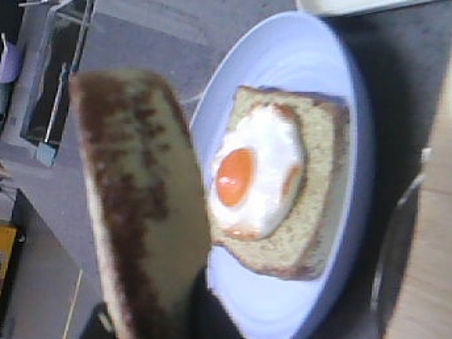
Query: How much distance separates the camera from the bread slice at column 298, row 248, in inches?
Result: 13.4 inches.
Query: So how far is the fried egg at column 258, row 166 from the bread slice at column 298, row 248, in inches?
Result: 2.3 inches.
